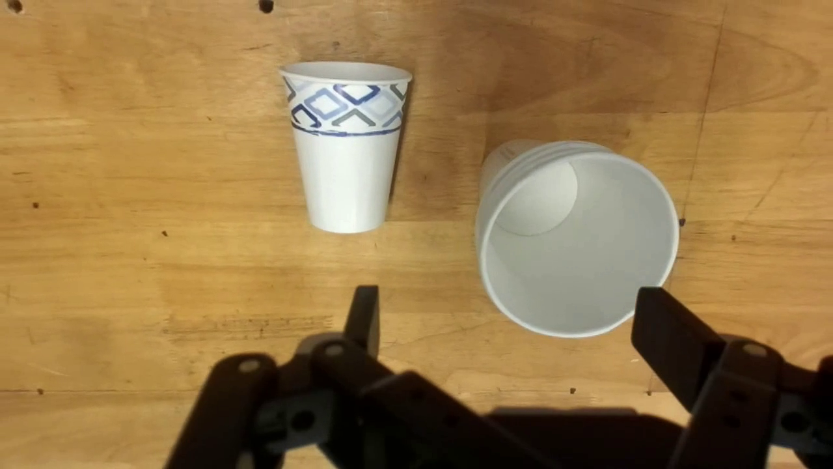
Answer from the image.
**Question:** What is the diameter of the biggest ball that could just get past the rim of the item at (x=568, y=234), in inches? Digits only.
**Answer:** 3

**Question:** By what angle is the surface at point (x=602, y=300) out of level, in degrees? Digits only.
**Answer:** 77

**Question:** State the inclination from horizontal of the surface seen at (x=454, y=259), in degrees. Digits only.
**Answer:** 0

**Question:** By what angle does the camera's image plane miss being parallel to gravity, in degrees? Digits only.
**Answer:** 69

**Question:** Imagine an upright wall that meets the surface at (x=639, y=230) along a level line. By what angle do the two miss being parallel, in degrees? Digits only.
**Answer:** 12

